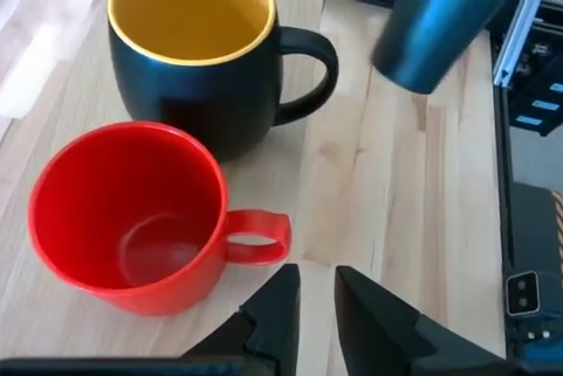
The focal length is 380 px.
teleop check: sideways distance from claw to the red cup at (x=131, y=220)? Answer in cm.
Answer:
left 11.1
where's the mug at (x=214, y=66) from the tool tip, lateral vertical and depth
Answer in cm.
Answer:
left 4.4, up 6.1, forward 10.0
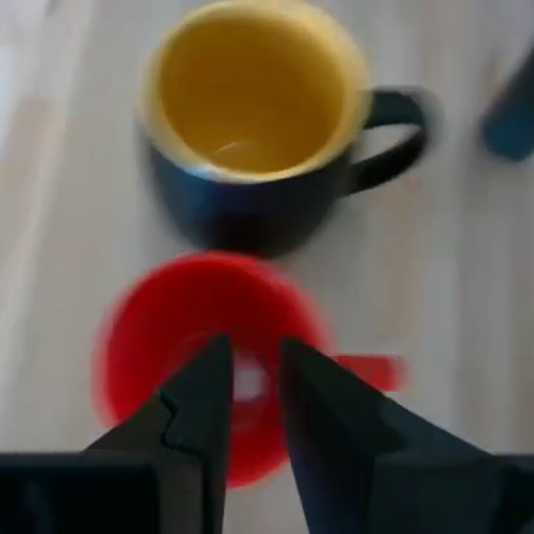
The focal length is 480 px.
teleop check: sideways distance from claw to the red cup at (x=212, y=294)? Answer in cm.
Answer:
left 1.0
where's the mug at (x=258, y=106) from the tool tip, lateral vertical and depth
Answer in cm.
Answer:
right 1.3, up 5.2, forward 15.6
